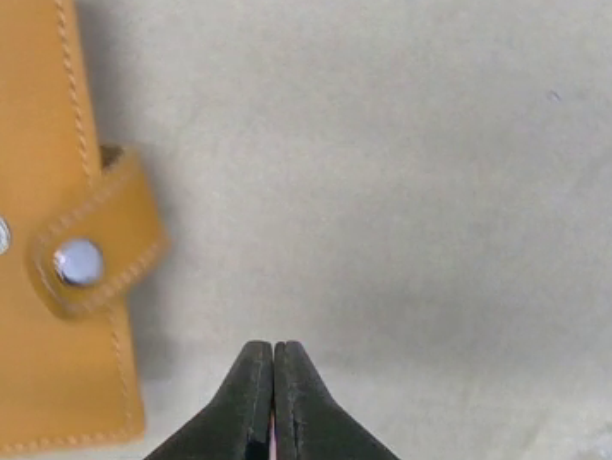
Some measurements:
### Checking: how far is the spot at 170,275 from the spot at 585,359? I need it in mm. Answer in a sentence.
Between the spot at 170,275 and the spot at 585,359, the distance is 118 millimeters.

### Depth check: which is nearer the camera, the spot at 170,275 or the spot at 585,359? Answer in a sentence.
Of the spot at 170,275 and the spot at 585,359, the shallower in depth is the spot at 170,275.

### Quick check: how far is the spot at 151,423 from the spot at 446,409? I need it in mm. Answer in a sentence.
The segment joining the spot at 151,423 and the spot at 446,409 has a length of 80 millimeters.

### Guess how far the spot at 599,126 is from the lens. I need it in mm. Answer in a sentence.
The distance between the lens and the spot at 599,126 is 192 millimeters.

